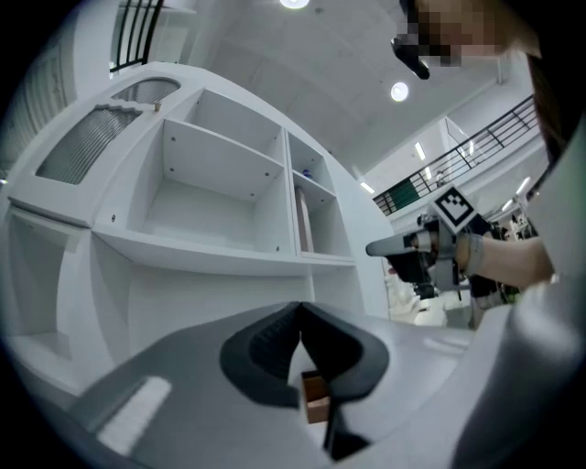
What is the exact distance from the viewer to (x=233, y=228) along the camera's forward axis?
507 mm

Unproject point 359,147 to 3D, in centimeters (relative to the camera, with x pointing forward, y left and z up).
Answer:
(394.3, -213.5, 289.3)

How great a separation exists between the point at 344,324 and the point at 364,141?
211.44 inches

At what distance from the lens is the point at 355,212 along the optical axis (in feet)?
4.39

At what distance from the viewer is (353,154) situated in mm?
4083

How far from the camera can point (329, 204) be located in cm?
64.8

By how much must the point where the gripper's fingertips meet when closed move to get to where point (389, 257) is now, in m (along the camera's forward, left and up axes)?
(0.102, -0.155, 0.012)

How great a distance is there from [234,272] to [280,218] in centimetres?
21.9

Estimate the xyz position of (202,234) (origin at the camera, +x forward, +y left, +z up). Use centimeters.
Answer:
(42.4, 31.9, 0.1)

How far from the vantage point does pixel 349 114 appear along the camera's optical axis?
10.128ft

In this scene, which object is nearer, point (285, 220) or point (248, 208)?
point (285, 220)

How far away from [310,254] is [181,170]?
0.51m

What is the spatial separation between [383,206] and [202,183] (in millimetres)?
4992

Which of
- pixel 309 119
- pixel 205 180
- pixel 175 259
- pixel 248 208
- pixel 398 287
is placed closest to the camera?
pixel 175 259

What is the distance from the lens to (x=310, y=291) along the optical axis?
0.63 m

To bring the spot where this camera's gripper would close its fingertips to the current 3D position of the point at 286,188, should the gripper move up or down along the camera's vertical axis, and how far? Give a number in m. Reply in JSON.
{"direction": "up", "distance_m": 0.194}

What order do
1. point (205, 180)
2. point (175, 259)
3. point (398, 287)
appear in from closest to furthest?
point (175, 259), point (205, 180), point (398, 287)

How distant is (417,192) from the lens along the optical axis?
139.45 inches

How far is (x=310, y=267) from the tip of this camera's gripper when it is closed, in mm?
301

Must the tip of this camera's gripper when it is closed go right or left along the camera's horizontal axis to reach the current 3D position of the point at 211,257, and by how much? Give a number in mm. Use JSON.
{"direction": "left", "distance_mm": 166}

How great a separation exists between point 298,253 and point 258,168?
1.046 feet

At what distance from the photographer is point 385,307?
102.7 centimetres

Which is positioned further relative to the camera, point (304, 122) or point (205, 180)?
point (304, 122)

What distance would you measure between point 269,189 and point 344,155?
15.923 feet

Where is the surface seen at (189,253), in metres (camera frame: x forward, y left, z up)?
(0.202, 0.183, -0.033)

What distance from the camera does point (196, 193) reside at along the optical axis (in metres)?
0.45
